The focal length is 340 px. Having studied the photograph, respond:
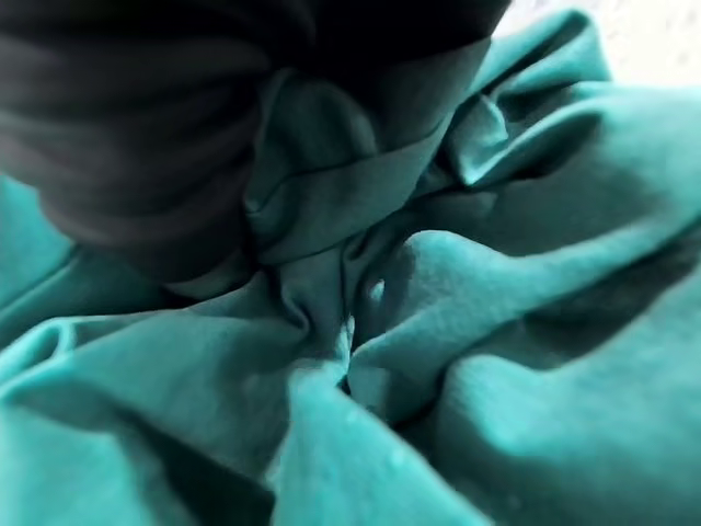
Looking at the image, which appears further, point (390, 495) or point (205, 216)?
point (205, 216)

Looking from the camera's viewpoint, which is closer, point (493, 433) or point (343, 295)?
point (493, 433)

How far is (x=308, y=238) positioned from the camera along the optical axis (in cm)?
7.5

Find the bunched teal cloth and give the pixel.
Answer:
[493,275]

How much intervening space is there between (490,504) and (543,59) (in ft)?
0.280

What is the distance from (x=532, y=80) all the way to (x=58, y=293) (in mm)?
110

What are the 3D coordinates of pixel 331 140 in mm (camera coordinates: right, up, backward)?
(0, 26, -65)

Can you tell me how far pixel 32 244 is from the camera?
7.4 centimetres

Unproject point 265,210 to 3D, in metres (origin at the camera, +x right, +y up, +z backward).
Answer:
(-0.014, 0.014, -0.070)

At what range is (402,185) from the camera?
0.230 ft

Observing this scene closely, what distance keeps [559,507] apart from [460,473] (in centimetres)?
1.2

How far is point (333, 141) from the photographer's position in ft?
0.214

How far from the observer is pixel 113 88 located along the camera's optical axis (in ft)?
0.135

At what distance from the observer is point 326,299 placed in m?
0.075

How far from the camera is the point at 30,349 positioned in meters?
0.061

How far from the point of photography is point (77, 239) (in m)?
0.064

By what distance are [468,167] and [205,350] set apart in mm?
65
